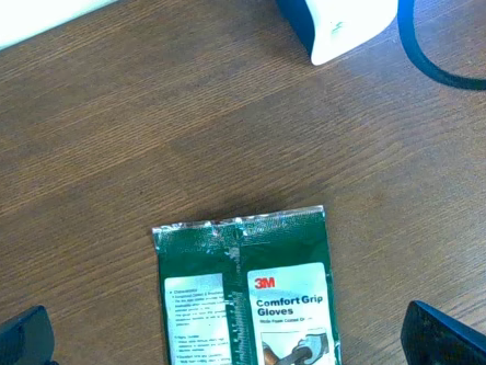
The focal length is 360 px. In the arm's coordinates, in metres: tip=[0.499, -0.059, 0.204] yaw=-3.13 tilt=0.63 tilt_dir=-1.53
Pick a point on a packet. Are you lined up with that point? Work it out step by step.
Packet: at (244, 266)
Spot straight below the gripper: (232, 281)
Gap right in the image ≈ 0.009 m
Gap up in the image ≈ 0.012 m
Image right, in the arm's axes = (cos(yaw), sin(yaw)) = (cos(-3.13), sin(-3.13)) = (-1.000, -0.012)
Image up, in the arm's axes = (-sin(yaw), cos(yaw)) = (0.012, -1.000)
Move = gap right × image right + gap up × image up = 0.009 × (-1.000, -0.012) + 0.012 × (0.012, -1.000) = (-0.009, -0.012) m
Goal = tip + move = (0.499, -0.059) + (-0.009, -0.012) = (0.490, -0.071) m
Distance to move = √((-0.009)² + (-0.012)²) = 0.015 m
Lined up (within 0.02 m)? 0.015 < 0.02, so yes
